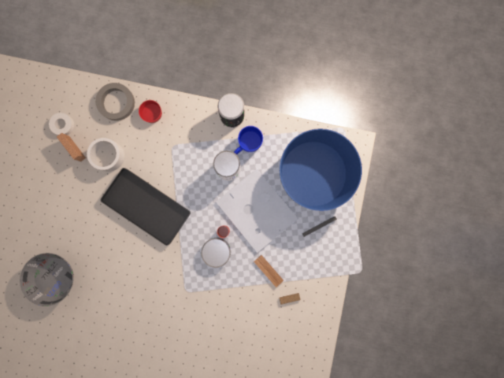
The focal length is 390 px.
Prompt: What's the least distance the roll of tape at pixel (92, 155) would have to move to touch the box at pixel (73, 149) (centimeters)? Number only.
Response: 2.1

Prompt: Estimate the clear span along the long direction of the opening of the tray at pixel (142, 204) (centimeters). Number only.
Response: 23.7

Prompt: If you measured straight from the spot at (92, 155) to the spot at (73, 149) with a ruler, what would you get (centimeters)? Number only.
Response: 5.3

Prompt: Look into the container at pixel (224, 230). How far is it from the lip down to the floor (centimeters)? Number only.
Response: 4.7

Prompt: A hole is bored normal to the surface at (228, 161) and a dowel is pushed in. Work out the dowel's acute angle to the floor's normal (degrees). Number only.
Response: 0

